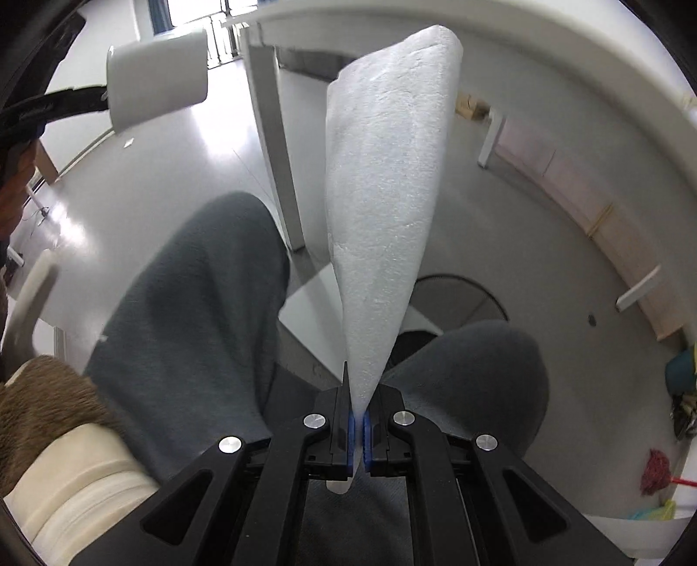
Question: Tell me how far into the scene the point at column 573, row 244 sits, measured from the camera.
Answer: 94.6cm

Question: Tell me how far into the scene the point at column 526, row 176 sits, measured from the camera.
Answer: 115.6cm

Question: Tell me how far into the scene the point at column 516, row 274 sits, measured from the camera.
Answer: 85.9cm

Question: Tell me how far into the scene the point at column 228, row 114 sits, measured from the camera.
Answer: 161.7cm

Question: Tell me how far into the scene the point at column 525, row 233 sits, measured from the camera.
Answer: 95.6cm

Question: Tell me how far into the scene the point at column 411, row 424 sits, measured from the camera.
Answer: 8.1cm

